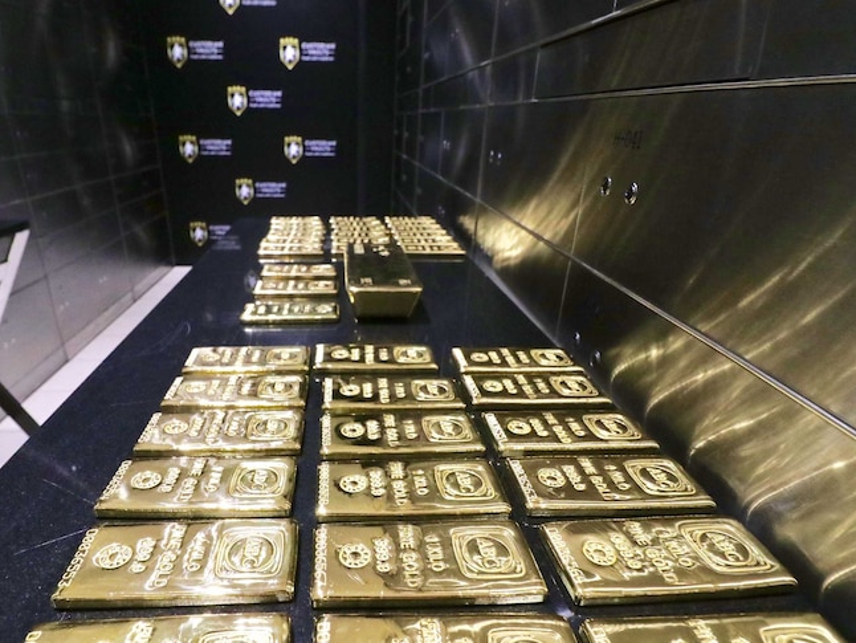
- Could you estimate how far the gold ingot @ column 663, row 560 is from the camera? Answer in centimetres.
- 28.6 centimetres.
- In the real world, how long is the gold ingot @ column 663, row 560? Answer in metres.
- 0.113 metres.
